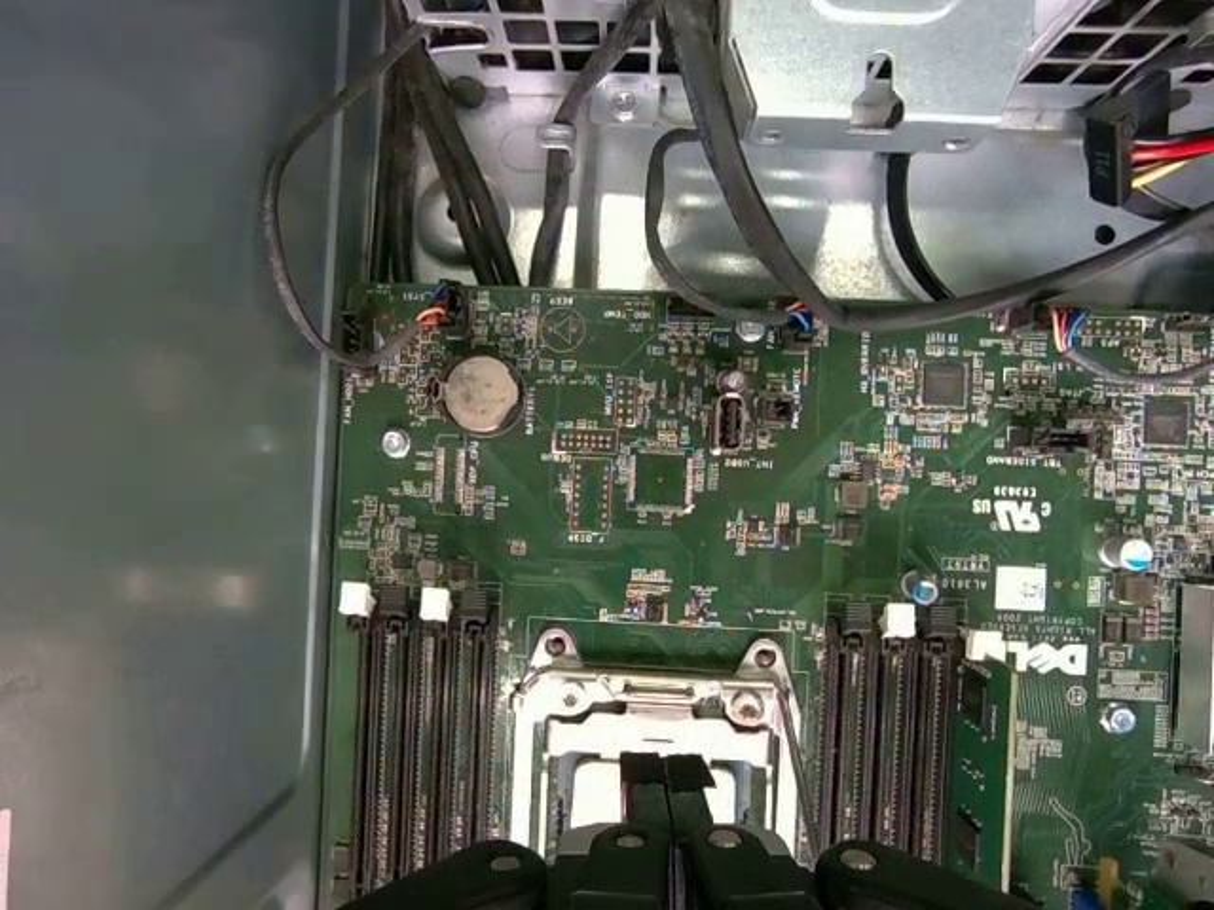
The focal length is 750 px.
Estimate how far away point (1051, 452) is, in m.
0.19
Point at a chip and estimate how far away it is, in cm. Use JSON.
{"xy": [1165, 416], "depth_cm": 19.5}
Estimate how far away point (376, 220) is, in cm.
21.9
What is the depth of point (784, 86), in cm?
12.0
